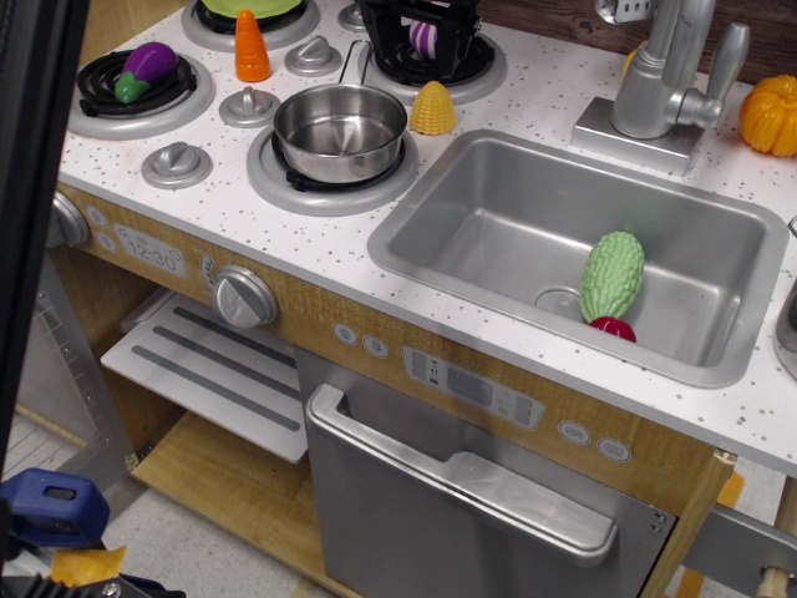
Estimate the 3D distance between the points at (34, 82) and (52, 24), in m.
0.017
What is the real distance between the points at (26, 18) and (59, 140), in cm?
3.3
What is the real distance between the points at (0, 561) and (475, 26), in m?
0.448
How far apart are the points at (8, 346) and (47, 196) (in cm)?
4.4
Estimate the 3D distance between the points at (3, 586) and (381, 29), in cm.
45.2
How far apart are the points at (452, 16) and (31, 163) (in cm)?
38.9
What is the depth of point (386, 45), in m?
0.592
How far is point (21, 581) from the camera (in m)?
0.275
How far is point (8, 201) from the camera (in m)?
0.202
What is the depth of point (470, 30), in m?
0.538
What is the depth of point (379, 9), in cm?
56.0
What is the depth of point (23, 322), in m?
0.216
